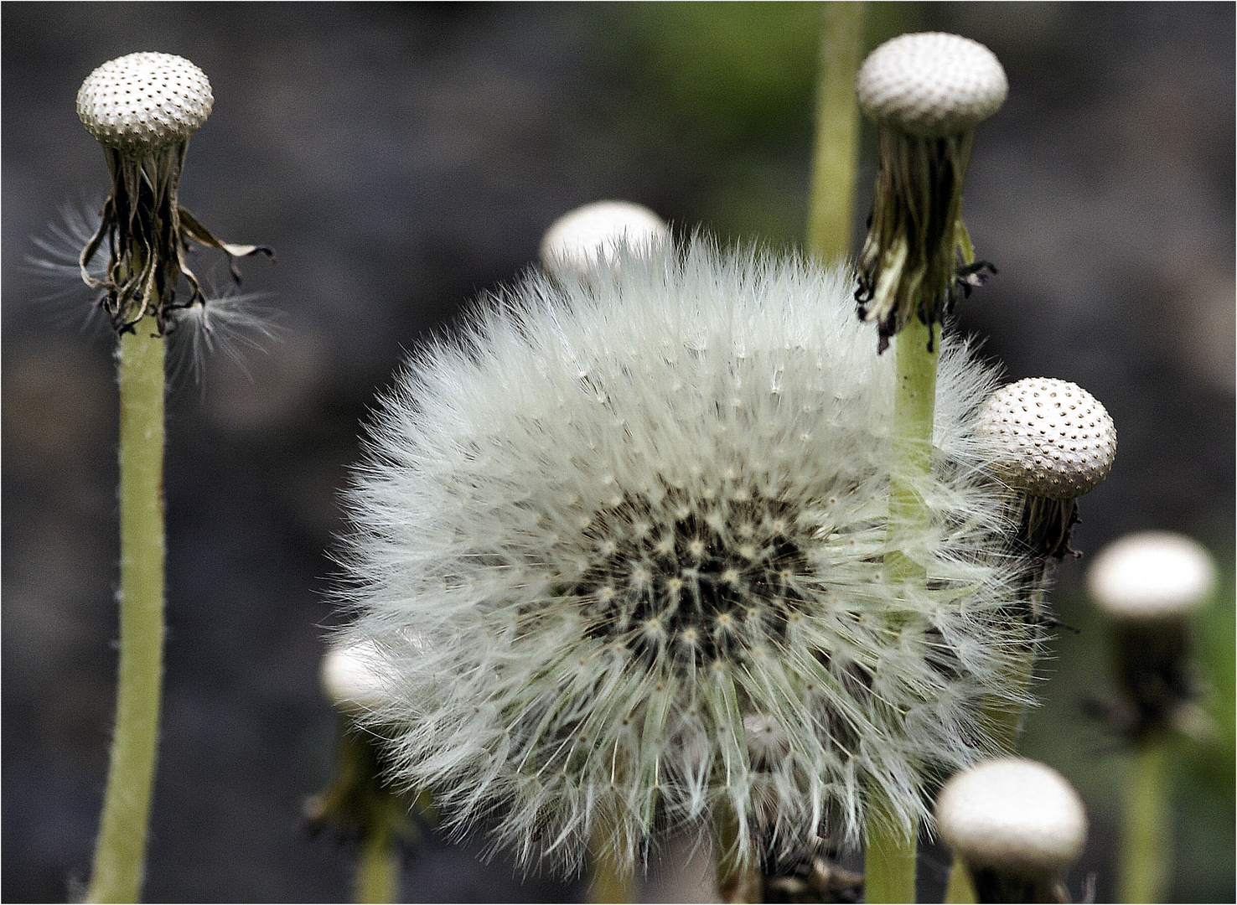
distance from camera to the withered flower head located at column 922, row 173: 14.3 cm.
the withered flower head located at column 922, row 173 real-world length: 2.2 cm.
